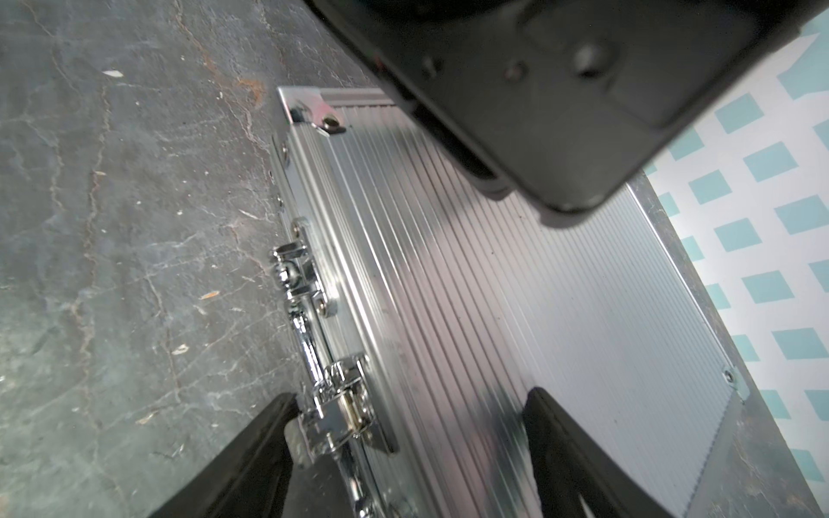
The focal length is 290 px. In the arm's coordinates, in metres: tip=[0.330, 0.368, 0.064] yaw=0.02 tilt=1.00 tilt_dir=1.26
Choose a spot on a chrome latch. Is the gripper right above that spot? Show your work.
Chrome latch: pixel (341, 415)
Spot straight below the gripper: (409, 416)
Error right in the picture ≈ -0.022 m
Error up in the picture ≈ 0.000 m
Picture right, in the arm's axes = (cos(yaw), sin(yaw)) = (cos(0.02), sin(0.02)) = (1.000, 0.020)
Picture up, in the arm's axes = (-sin(yaw), cos(yaw)) = (-0.020, 1.000)
Move = error right × picture right + error up × picture up = -0.022 × (1.000, 0.020) + 0.000 × (-0.020, 1.000) = (-0.022, 0.000) m
New position = tip + move = (0.330, 0.368) + (-0.022, 0.000) = (0.308, 0.368) m
Length of the move = √((-0.022)² + 0.000²) = 0.022 m
Lined up (within 0.02 m)? 0.022 ≥ 0.02, so no
